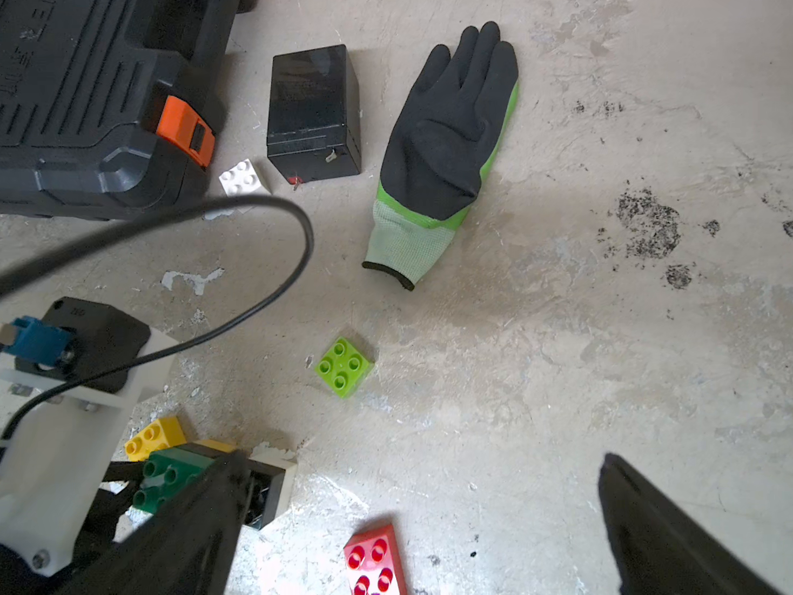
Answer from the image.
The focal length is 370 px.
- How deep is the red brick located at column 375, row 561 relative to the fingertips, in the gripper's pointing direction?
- 72 mm.
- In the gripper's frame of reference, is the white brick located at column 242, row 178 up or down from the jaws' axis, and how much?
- Up: 8 mm.
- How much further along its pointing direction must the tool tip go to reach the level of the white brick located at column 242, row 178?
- 268 mm.
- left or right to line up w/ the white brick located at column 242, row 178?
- Left.
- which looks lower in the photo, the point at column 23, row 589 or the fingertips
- The point at column 23, row 589.
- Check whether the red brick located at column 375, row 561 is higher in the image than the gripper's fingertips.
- No.
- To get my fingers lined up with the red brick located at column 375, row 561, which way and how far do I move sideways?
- Left: 27 mm.
